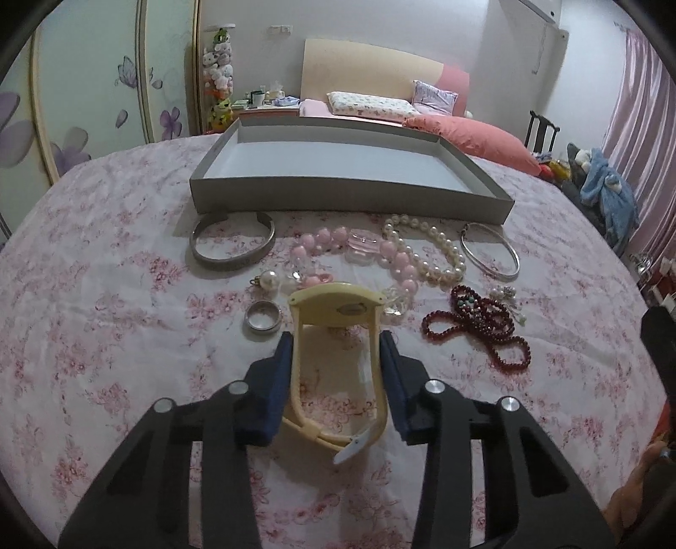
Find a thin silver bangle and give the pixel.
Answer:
[490,251]

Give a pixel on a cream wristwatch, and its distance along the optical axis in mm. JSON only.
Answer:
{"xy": [336, 310], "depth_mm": 124}

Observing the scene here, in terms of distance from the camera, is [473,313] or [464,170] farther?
[464,170]

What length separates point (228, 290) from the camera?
0.15 meters

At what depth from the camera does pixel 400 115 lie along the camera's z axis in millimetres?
1518

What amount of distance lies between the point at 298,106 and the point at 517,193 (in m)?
1.75

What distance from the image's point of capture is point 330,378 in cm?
12.6

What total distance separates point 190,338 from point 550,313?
0.28 metres

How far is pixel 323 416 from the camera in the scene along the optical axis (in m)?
0.11

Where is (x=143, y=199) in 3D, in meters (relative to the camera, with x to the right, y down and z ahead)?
(-0.208, -0.081, 0.213)

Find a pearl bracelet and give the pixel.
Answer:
(435, 249)

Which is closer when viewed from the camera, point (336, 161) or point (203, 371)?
point (203, 371)

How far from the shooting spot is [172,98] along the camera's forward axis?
116.7 centimetres

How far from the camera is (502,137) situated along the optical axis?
1.03 metres

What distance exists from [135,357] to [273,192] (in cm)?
15.7

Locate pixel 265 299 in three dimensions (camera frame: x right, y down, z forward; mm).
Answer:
(-44, 15, 154)

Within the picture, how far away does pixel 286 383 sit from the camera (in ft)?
0.30

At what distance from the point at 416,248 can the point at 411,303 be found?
59 millimetres

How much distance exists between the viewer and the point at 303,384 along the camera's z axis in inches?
4.81

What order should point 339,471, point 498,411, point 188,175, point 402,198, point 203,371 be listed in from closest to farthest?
1. point 498,411
2. point 339,471
3. point 203,371
4. point 402,198
5. point 188,175

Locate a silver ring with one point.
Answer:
[263,318]

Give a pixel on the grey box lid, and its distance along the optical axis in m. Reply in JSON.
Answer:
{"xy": [351, 196], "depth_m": 0.210}

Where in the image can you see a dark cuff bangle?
(233, 249)
